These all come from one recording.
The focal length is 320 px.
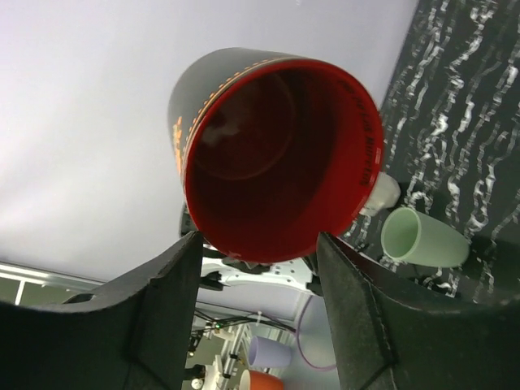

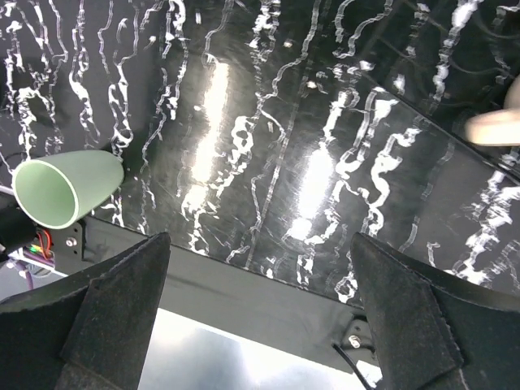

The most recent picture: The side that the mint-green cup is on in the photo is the left.
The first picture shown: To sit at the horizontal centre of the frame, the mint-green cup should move left.
